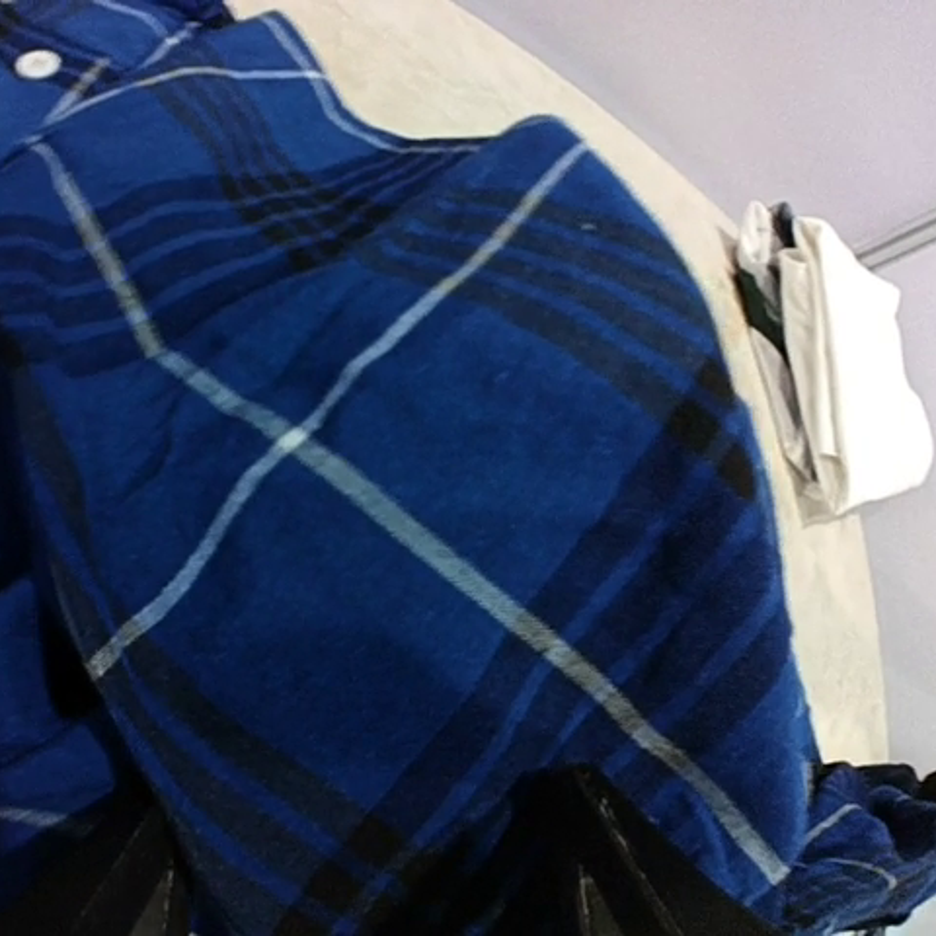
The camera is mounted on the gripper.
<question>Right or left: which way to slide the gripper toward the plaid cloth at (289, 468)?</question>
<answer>Left</answer>
